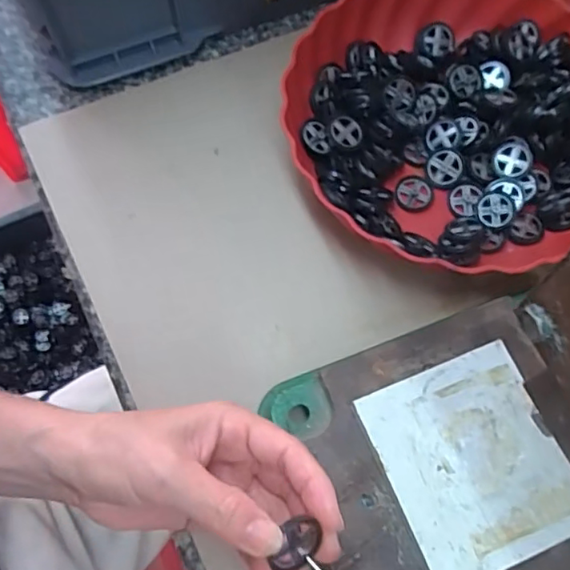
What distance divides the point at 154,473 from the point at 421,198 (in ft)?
0.889

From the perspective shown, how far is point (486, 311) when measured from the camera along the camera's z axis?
1.108 ft

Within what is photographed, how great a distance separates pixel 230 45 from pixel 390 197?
18.9cm

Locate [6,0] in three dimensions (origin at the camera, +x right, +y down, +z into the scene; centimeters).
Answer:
(-22.3, -22.7, 49.6)

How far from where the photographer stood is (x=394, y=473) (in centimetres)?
28.8

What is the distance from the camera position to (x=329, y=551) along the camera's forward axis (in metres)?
0.252

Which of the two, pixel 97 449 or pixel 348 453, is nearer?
pixel 97 449

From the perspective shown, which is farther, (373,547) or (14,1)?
(14,1)

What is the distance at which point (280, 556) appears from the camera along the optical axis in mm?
249

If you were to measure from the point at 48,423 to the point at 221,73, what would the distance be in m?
0.311

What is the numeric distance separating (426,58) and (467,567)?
36.7 centimetres

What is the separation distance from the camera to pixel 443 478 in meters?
0.287

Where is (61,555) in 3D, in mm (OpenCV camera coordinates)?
(-167, 203, 423)

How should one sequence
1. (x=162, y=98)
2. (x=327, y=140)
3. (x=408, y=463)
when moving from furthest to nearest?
(x=162, y=98)
(x=327, y=140)
(x=408, y=463)

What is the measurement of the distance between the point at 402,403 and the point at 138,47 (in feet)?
1.083

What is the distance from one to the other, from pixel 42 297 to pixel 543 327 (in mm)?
1072

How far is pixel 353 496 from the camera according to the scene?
0.295 m

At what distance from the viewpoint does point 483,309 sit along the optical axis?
0.338m

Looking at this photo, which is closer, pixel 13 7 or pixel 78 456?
pixel 78 456

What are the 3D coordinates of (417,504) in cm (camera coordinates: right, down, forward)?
(6.8, 11.2, 28.1)

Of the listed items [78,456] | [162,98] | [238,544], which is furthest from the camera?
[162,98]

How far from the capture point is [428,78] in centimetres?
45.3

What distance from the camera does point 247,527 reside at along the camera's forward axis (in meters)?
0.235
